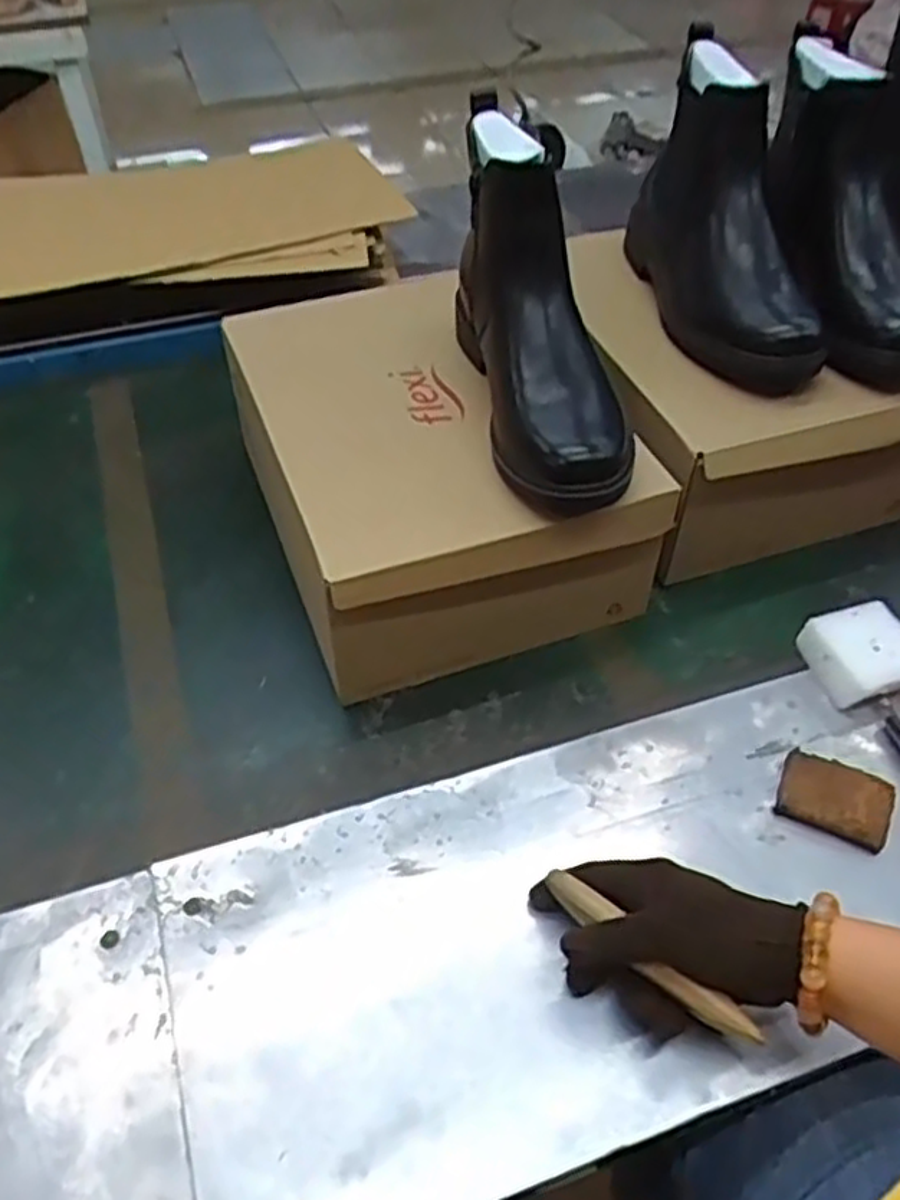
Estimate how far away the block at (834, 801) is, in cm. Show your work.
Endpoints: (780, 776), (891, 822)
True size ≈ 7.6 cm
Size in the image = √((891 - 780)² + (822 - 776)²) = 120 px
Focal length ≈ 910 px
Depth = focal length × true size / size in the image = 910 × 7.6 / 120 = 57.6 cm
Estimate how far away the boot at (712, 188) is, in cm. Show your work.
Endpoints: (691, 25), (776, 398)
True size ≈ 29.8 cm
Size in the image = √((776 - 691)² + (398 - 25)²) = 383 px
Depth = focal length × true size / size in the image = 910 × 29.8 / 383 = 70.8 cm
